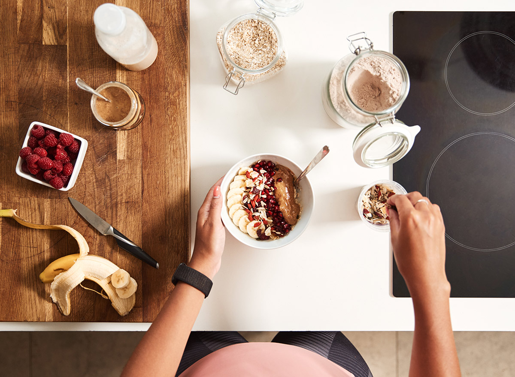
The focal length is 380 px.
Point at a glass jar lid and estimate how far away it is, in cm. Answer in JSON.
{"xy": [383, 143], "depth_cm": 65.2}
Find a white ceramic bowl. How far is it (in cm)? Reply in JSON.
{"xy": [301, 200], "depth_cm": 66.3}
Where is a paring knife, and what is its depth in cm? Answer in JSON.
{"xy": [112, 232], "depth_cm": 66.3}
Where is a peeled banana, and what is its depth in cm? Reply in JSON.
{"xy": [94, 274], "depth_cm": 65.4}
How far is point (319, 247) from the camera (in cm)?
69.1
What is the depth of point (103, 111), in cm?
65.6
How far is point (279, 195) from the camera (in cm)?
65.4
